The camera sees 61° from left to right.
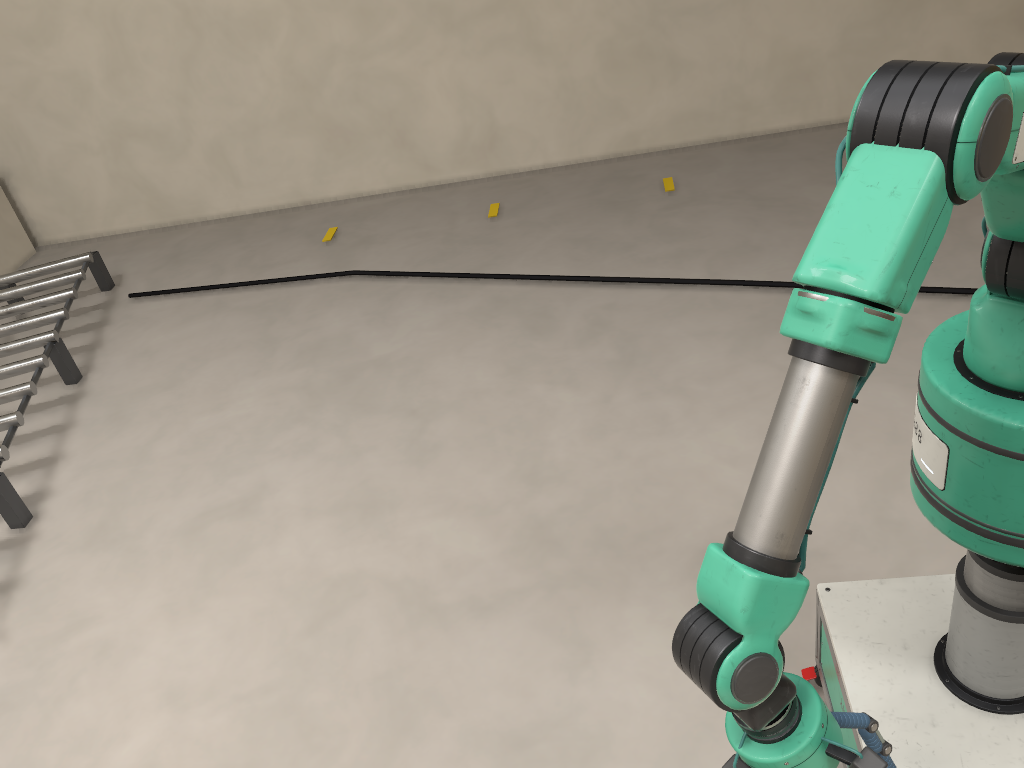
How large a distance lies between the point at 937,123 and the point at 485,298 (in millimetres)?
3256

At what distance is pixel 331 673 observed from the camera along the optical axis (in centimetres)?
233.1

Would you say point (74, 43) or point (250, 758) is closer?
point (250, 758)

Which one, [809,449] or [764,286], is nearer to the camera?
[809,449]

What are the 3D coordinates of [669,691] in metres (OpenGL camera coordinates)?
(0.382, -0.746, -2.094)

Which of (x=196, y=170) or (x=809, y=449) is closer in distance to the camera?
(x=809, y=449)

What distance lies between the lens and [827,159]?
4.488 m

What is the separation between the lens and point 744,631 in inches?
30.04

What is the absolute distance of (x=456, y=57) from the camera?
4806 millimetres

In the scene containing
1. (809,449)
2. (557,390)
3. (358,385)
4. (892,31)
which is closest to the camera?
(809,449)

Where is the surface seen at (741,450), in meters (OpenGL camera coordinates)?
(0.734, -0.213, -2.761)

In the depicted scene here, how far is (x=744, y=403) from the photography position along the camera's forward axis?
2955 mm

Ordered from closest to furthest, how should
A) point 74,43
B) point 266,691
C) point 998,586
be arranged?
1. point 998,586
2. point 266,691
3. point 74,43

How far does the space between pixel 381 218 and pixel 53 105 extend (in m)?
2.100

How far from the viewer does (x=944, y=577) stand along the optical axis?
6.008ft

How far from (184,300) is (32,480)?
1.418 m

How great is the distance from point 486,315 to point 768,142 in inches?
83.95

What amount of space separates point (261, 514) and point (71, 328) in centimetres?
225.1

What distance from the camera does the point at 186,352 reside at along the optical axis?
13.257ft

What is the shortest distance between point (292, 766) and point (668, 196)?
3.323 metres

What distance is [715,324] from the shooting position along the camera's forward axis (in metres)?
3.396

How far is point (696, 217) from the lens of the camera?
4213 mm

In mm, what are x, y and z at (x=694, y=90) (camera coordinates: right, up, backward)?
(1019, 1638, -4818)
